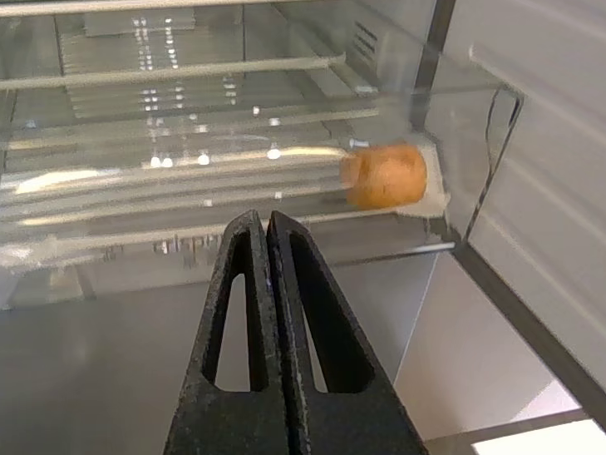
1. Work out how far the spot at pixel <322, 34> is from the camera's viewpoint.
Maybe 60.8 centimeters.
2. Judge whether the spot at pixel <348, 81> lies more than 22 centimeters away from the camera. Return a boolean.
true
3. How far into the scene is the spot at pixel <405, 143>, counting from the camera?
The camera is 40.1 centimeters from the spot at pixel <405, 143>.
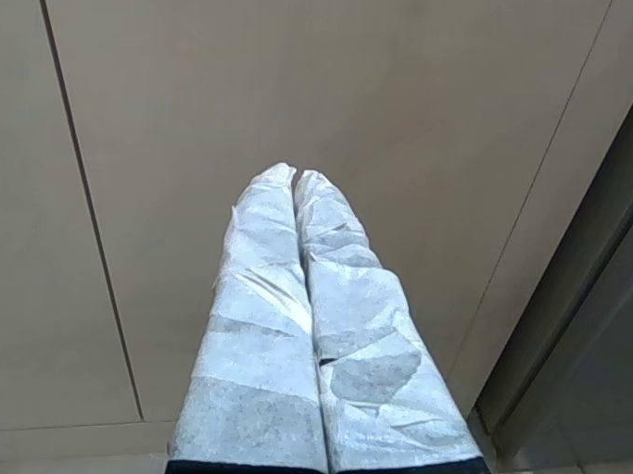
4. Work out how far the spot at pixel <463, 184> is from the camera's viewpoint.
Maybe 55.2 centimeters.
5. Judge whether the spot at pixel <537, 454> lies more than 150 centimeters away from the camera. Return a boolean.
false
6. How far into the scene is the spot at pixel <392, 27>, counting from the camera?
The camera is 42.6 centimeters from the spot at pixel <392, 27>.
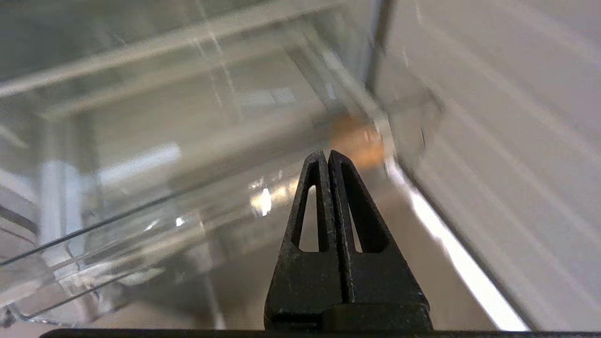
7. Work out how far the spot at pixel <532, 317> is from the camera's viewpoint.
Maybe 29.3 centimeters.
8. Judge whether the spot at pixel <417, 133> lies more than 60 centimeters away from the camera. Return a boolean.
false
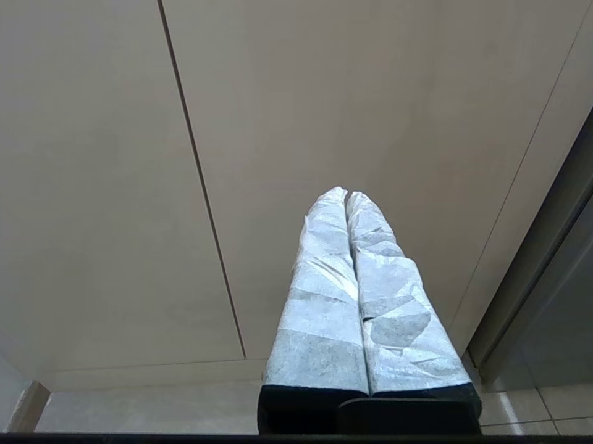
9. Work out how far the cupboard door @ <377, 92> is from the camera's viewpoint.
Maybe 41.4 centimeters.
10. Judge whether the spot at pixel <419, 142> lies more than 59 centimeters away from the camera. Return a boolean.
false
